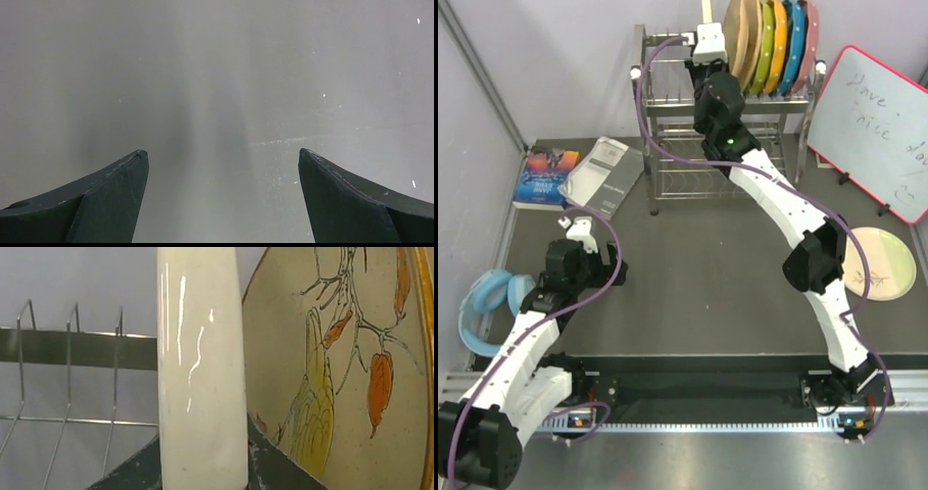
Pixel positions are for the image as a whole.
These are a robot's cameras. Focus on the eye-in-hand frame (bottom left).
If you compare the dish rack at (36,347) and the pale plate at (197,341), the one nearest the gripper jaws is the pale plate.
